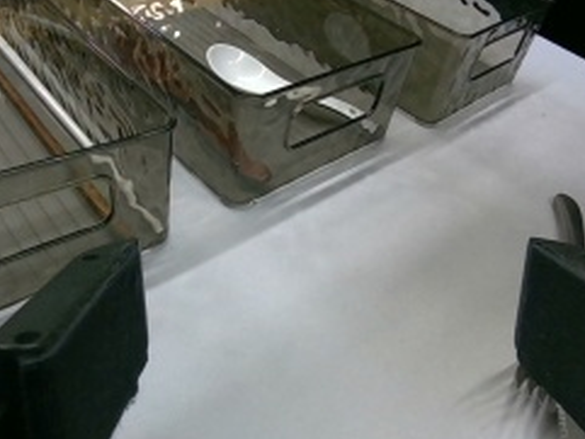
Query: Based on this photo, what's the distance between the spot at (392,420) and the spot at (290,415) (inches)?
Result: Just about 1.8 in.
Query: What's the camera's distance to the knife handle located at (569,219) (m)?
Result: Looks like 0.351 m.
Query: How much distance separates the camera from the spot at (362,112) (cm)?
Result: The spot at (362,112) sits about 36.4 cm away.
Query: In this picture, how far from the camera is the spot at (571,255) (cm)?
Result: 8.8 cm or so.
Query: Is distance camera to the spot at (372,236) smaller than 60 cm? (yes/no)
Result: yes
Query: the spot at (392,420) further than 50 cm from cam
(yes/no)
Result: no
